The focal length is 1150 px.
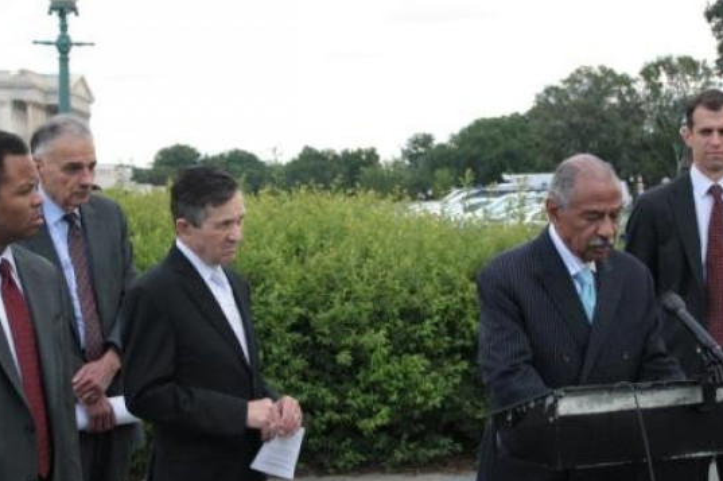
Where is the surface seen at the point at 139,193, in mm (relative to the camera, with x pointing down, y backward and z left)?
(-447, -10960, 2110)

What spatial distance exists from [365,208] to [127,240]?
3.99 meters

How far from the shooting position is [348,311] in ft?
23.9

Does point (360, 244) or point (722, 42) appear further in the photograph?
point (722, 42)

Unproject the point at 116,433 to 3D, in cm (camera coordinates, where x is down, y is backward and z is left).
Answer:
(79, -472, 100)

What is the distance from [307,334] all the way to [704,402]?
4572 mm

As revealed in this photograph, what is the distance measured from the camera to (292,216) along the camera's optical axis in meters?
8.33

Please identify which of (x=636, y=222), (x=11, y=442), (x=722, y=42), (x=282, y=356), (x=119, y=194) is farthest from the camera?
(x=722, y=42)

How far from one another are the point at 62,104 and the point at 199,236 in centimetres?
1054

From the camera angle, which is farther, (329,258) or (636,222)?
(329,258)

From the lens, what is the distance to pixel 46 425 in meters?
3.59

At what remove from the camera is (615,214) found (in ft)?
11.3

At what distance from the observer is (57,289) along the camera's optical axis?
3.80m

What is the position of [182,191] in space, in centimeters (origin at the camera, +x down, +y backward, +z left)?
(-16, -389, 60)

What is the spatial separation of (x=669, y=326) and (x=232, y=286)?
75.0 inches

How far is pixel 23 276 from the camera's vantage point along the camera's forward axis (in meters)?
3.62

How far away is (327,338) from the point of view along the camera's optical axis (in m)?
7.34

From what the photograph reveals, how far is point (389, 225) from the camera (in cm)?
824

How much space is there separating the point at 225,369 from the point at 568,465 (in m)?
1.34

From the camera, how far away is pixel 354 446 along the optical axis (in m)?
7.53

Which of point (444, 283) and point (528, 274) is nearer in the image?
point (528, 274)

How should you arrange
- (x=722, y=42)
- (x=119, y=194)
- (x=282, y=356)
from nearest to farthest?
1. (x=282, y=356)
2. (x=119, y=194)
3. (x=722, y=42)

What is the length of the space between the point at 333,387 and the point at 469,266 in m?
1.22
